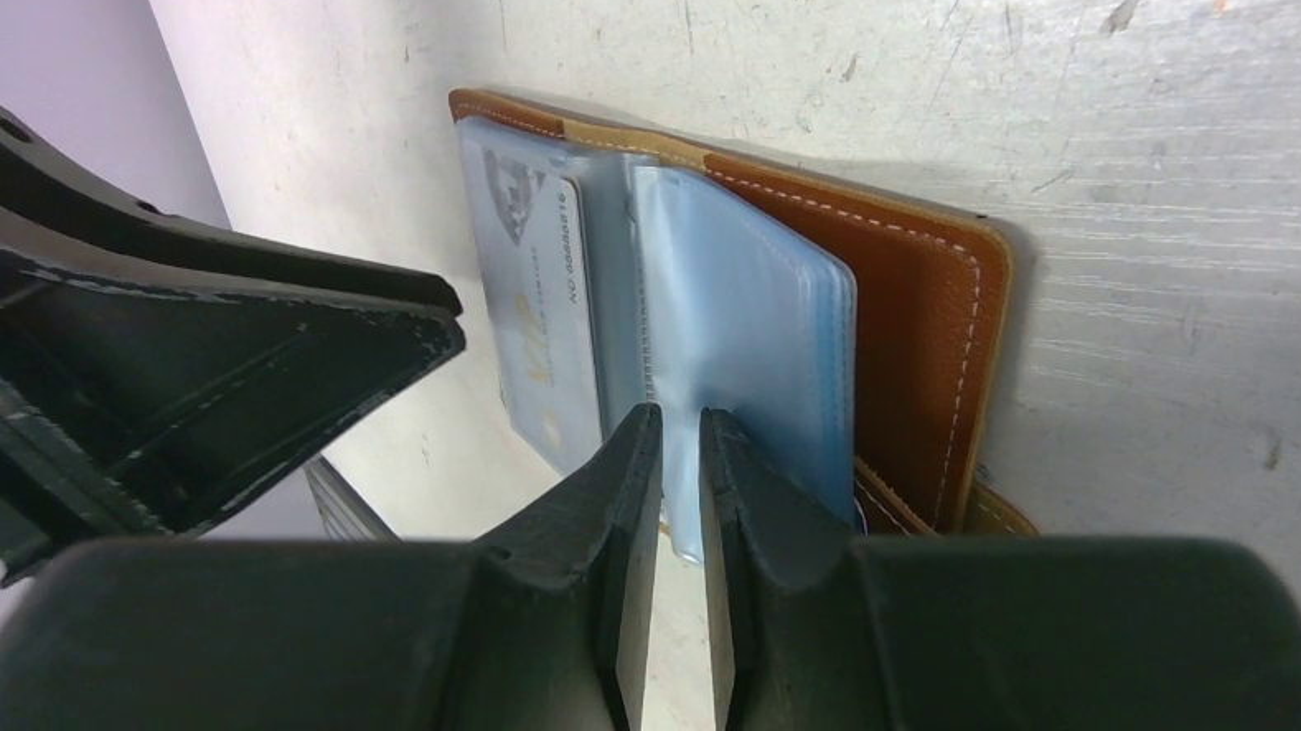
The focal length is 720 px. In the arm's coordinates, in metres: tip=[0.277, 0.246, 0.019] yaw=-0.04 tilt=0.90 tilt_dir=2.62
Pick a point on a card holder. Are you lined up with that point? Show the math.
Card holder: at (924, 256)
Spot straight below the gripper: (691, 415)
Gap right in the image: about 0.044 m
Gap up in the image: about 0.048 m
Image right, in the arm's axes = (cos(yaw), sin(yaw)) = (cos(-0.04), sin(-0.04)) = (0.999, -0.040)
Image up, in the arm's axes = (-sin(yaw), cos(yaw)) = (0.040, 0.999)
Move = gap right * image right + gap up * image up = 0.044 * (0.999, -0.040) + 0.048 * (0.040, 0.999) = (0.046, 0.046) m
Target = tip + move = (0.277, 0.246) + (0.046, 0.046) = (0.323, 0.292) m
Distance to move = sqrt(0.046^2 + 0.046^2) = 0.065 m
Lined up (within 0.02 m)? 0.065 >= 0.02, so no
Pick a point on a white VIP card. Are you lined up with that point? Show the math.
White VIP card: at (526, 212)
Spot straight below the gripper: (691, 415)
Gap right in the image: about -0.048 m
Gap up in the image: about 0.034 m
Image right, in the arm's axes = (cos(yaw), sin(yaw)) = (cos(-0.04), sin(-0.04)) = (0.999, -0.040)
Image up, in the arm's axes = (-sin(yaw), cos(yaw)) = (0.040, 0.999)
Move = gap right * image right + gap up * image up = -0.048 * (0.999, -0.040) + 0.034 * (0.040, 0.999) = (-0.047, 0.036) m
Target = tip + move = (0.277, 0.246) + (-0.047, 0.036) = (0.230, 0.282) m
Distance to move = sqrt((-0.047)^2 + 0.036^2) = 0.059 m
Lined up (within 0.02 m)? 0.059 >= 0.02, so no
